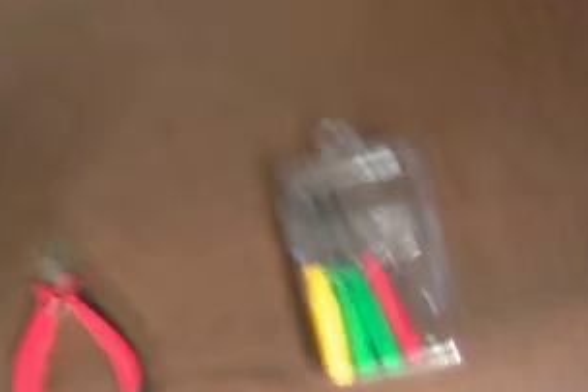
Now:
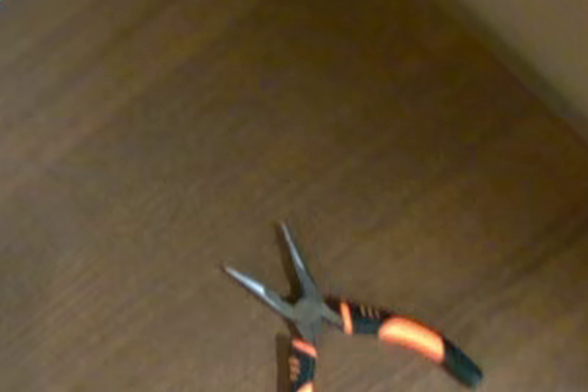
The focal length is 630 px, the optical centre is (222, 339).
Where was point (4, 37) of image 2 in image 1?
out of view
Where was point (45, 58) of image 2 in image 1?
out of view
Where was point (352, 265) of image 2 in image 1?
out of view
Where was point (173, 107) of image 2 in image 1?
out of view
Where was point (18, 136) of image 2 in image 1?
out of view
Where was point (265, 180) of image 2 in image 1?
out of view
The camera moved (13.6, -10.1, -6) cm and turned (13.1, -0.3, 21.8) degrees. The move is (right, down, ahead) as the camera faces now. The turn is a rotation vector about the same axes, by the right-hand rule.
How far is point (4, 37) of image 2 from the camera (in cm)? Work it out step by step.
In image 1: out of view, so can't triangulate
Depth ≈ 47.8 cm
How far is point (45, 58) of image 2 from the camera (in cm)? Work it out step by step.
In image 1: out of view, so can't triangulate
Depth ≈ 46.7 cm
